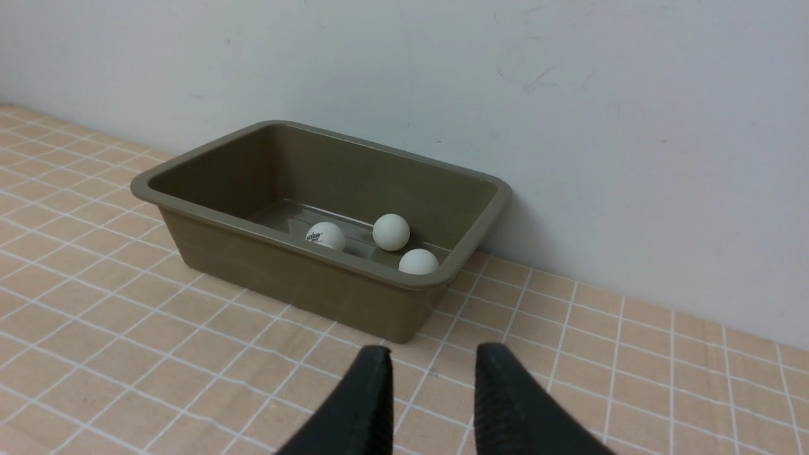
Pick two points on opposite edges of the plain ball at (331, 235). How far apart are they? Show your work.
Physical size ≈ 3.6 cm
Edges: (310, 228), (345, 240)
Apparent size = √((345 - 310)² + (240 - 228)²) = 37 px
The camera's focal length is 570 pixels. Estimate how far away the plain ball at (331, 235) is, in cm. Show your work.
Distance = focal length · physical size / apparent size = 570 · 3.6 / 37 = 55.5 cm
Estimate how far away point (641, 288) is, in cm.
59.5
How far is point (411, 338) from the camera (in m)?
0.502
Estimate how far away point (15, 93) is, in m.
0.867
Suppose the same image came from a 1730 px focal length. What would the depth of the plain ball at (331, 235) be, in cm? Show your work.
Distance = focal length · physical size / apparent size = 1730 · 3.6 / 37 = 168.3 cm
